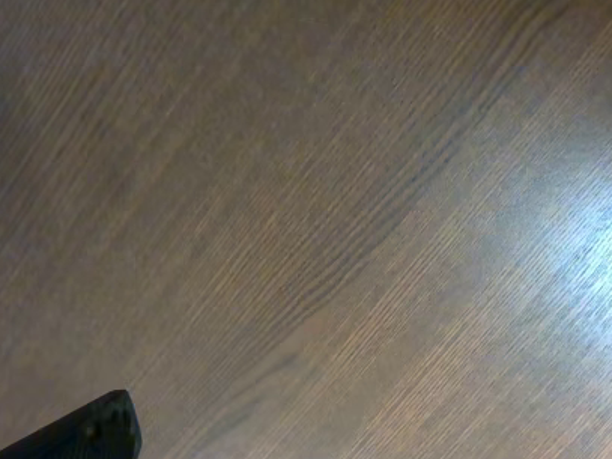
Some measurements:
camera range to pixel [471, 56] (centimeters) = 27.1
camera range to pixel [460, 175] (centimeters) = 28.3
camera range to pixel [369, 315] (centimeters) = 30.5
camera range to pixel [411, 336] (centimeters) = 30.5
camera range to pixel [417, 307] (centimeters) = 30.1
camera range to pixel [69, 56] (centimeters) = 29.5
